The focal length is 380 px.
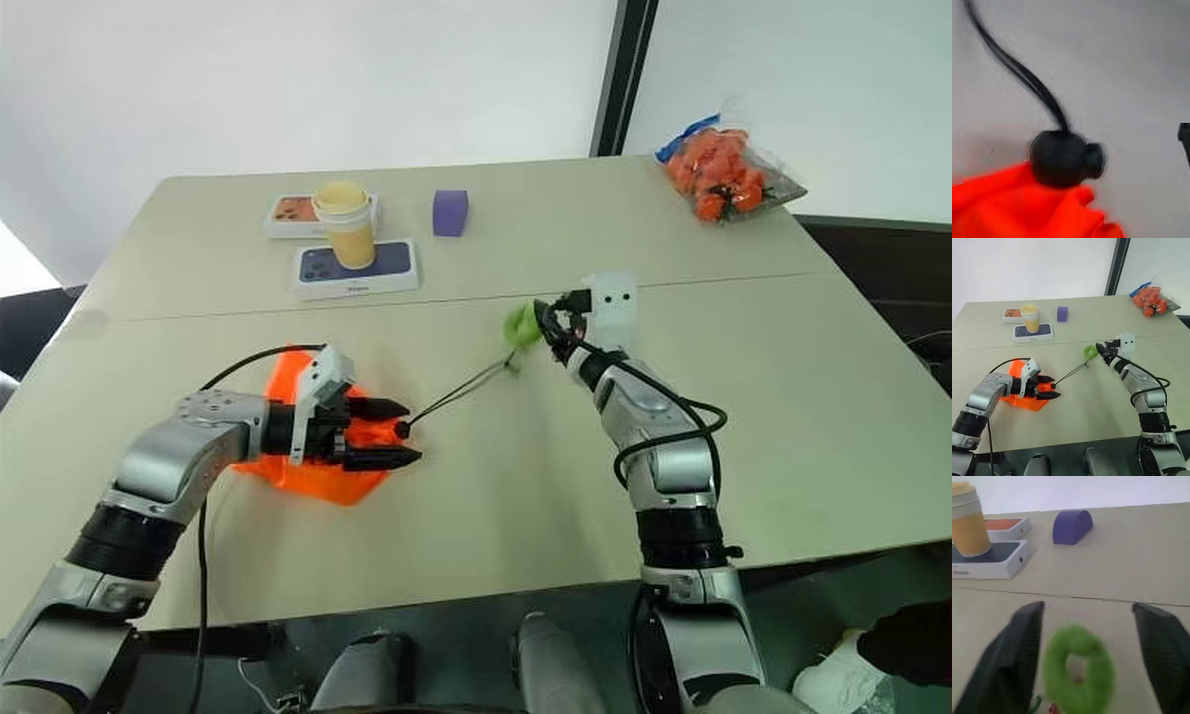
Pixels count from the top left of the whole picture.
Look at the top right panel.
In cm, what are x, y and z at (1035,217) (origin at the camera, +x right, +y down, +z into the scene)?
(-1.0, 2.7, 10.3)

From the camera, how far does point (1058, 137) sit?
116 millimetres

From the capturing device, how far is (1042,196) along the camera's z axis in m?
0.107

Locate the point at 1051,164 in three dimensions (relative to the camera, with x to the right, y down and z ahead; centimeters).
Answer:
(-0.6, 1.3, 10.9)

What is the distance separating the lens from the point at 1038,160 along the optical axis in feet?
0.364

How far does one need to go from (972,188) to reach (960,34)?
69 millimetres

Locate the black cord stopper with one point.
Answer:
[1064,157]

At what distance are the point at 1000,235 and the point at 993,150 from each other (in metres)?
0.034

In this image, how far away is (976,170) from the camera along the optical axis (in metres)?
0.116

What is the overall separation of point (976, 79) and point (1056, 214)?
0.203 ft

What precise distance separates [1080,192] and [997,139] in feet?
0.112

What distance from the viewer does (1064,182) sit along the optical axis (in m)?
0.109

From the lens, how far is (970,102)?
0.132 meters

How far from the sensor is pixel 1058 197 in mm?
109

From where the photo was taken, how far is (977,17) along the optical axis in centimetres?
15.5
